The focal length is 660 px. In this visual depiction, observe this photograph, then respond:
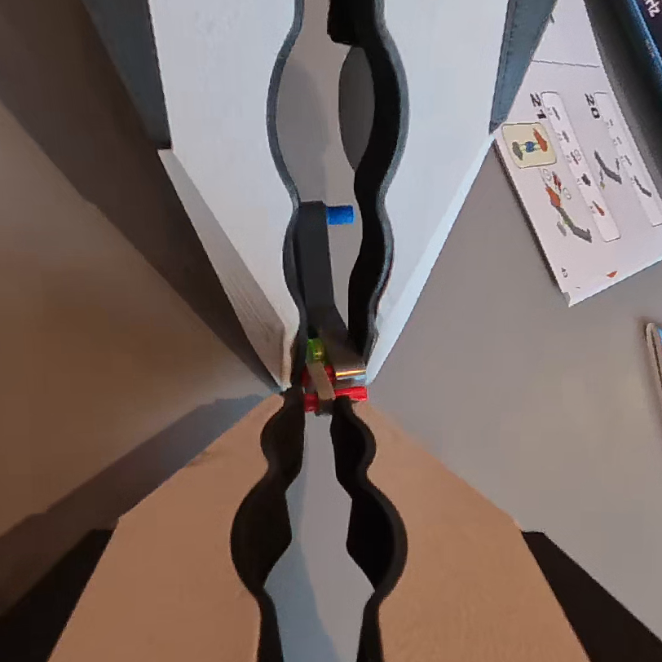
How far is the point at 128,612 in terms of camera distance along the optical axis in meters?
0.08

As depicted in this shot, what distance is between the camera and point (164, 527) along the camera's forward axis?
92mm

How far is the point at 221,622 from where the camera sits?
75mm

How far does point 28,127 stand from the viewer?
6.16 inches

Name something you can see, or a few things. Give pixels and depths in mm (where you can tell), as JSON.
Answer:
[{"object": "white instruction sheet", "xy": [590, 202], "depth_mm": 305}, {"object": "beam", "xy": [311, 269]}, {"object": "red pin", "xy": [359, 394]}]

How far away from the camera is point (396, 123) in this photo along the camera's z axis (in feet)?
0.46

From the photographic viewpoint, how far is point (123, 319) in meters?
0.15
